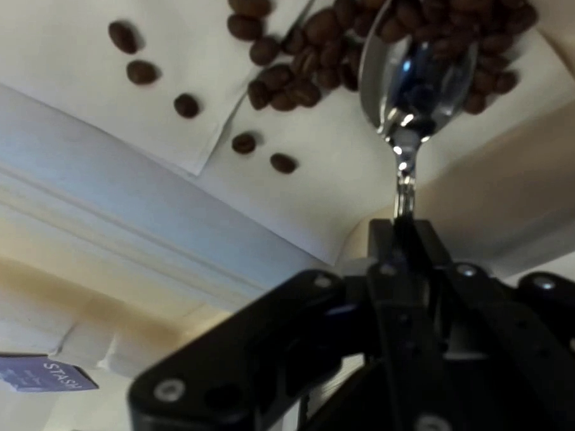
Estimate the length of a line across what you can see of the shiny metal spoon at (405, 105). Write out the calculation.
Actual size ≈ 3.2 cm
Endpoints: (360, 85), (446, 124)
Size in the image = √((446 - 360)² + (124 - 85)²) = 94 px
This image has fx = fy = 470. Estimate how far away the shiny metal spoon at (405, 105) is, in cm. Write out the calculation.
Depth = focal length × actual size / size in the image = 470 × 3.2 / 94 = 16.0 cm
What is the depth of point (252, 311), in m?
0.108
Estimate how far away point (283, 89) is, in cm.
16.0
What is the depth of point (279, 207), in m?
0.209
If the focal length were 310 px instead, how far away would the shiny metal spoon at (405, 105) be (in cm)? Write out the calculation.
Depth = focal length × actual size / size in the image = 310 × 3.2 / 94 = 10.6 cm
